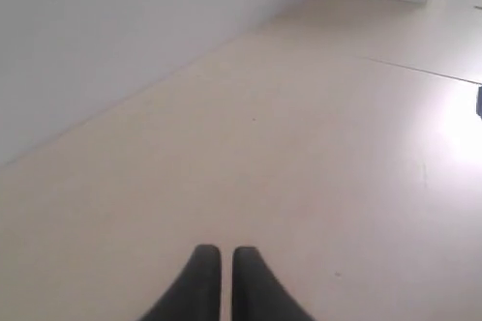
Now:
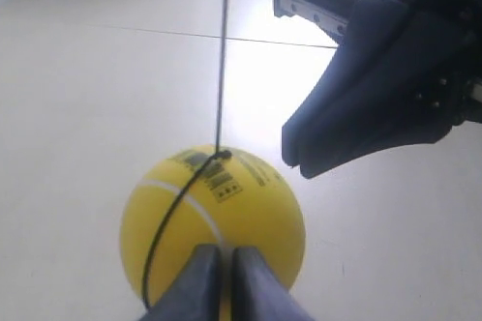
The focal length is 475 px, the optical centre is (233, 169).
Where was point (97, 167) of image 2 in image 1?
[331, 161]
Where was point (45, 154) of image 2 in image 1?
[292, 143]
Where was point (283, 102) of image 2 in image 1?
out of view
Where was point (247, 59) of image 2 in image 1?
[468, 98]
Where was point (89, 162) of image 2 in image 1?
[325, 156]
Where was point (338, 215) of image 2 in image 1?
out of view
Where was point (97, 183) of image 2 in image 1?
[331, 172]
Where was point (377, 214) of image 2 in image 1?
out of view
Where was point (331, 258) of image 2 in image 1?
out of view
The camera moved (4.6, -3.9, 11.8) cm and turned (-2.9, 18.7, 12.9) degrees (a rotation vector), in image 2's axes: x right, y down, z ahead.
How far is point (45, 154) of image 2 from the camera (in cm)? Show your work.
Match in image 1: (292, 143)
Lens distortion: small
Corrected for the turn = (292, 143) rotated by (2.9, -18.7, -12.9) degrees = (126, 123)
Disparity in x = 126 − 45 = 81 px
Pixels from centre = 126 − 233 = -107 px
Depth = (focal length × move right − pixels from centre × move ahead) ÷ disparity = (475 × 4.6 − (-107) × 11.8) ÷ 81 = (2185 − (-1262.6)) ÷ 81 = 3447.6 ÷ 81 = 42.6 cm
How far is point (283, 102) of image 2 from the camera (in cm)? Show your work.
Match in image 1: out of view, so can't triangulate
Depth by eye ≈ 52.5 cm
